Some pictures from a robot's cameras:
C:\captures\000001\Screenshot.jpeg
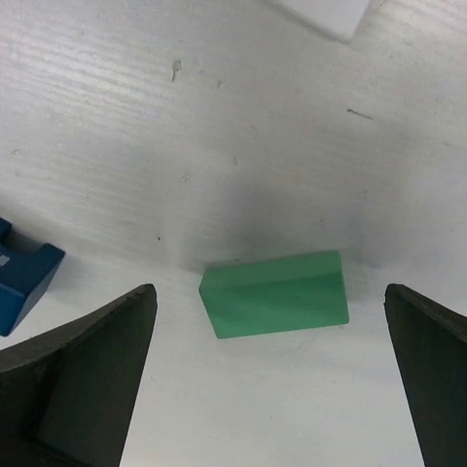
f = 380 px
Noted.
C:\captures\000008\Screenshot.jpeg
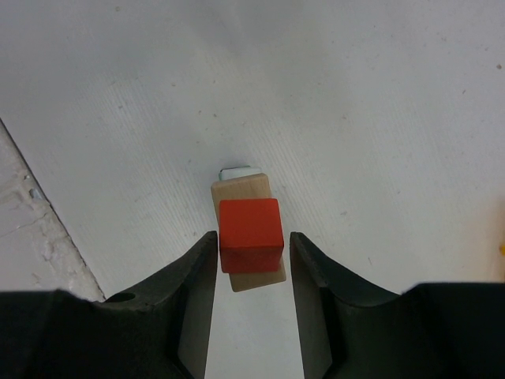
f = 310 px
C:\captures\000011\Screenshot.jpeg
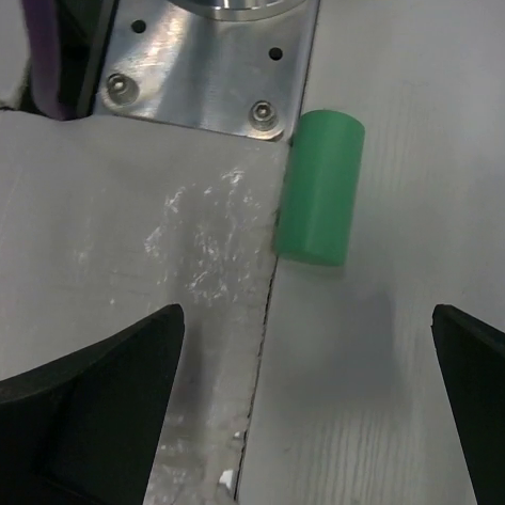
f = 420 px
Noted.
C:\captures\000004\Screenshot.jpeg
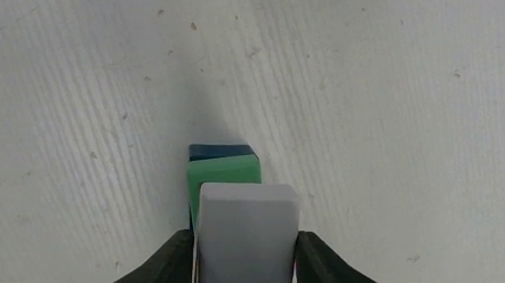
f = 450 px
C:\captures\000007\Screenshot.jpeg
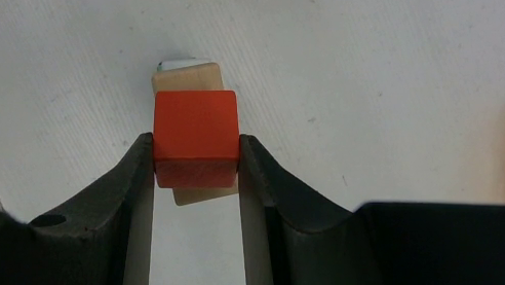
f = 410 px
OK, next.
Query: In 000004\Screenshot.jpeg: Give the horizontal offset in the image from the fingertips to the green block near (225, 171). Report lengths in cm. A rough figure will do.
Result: left by 1 cm
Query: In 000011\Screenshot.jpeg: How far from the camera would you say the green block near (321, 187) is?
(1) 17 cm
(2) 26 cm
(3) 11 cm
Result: 1
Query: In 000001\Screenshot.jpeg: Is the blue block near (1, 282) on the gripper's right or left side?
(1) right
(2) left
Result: 2
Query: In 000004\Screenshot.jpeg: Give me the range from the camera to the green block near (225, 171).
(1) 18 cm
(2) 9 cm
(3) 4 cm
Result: 1
